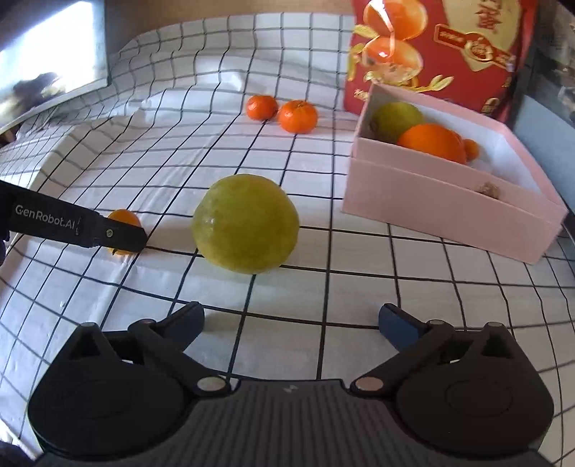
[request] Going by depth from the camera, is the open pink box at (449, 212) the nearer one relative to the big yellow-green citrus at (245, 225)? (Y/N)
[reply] N
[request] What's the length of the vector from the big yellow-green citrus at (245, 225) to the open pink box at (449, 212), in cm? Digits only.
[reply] 15.2
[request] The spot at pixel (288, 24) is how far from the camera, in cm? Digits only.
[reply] 33.1
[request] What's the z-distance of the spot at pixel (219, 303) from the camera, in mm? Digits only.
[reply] 160
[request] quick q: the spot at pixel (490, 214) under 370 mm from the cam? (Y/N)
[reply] Y
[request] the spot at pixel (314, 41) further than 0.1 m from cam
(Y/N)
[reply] Y
